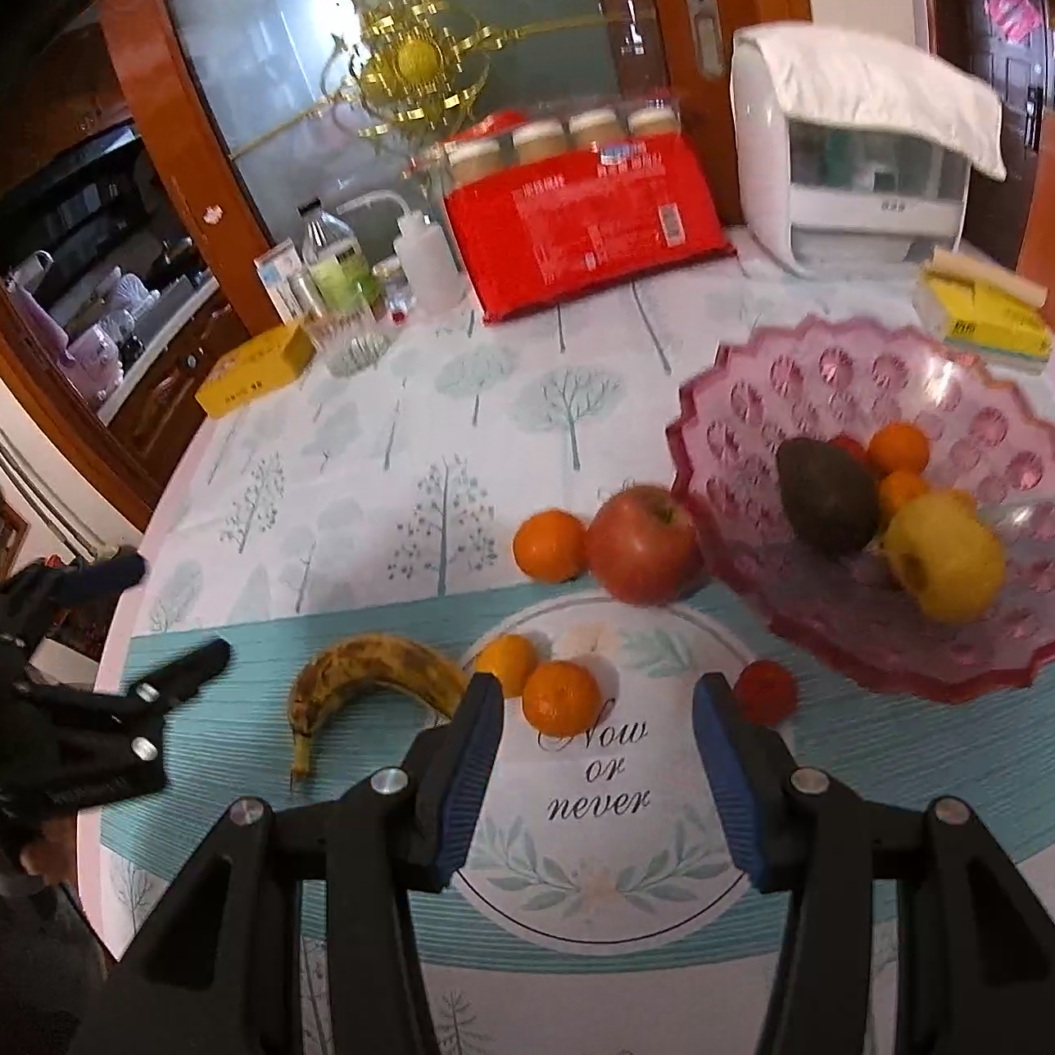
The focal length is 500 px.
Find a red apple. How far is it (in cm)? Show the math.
Position in the image: (643, 544)
Edges: (626, 488), (657, 605)
Span in pixels = √((657 - 626)² + (605 - 488)²) = 121 px
True span ≈ 6.4 cm
Distance from the camera = focal length × true span / span in pixels = 500 × 6.4 / 121 = 26.4 cm
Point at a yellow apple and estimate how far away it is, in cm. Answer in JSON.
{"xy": [953, 564], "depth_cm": 19.4}
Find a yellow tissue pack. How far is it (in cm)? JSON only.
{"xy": [985, 314], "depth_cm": 32.0}
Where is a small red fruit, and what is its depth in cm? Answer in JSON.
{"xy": [768, 691], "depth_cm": 22.4}
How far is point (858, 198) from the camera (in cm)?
35.5
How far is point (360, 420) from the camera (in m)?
0.445
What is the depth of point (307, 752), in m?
0.261
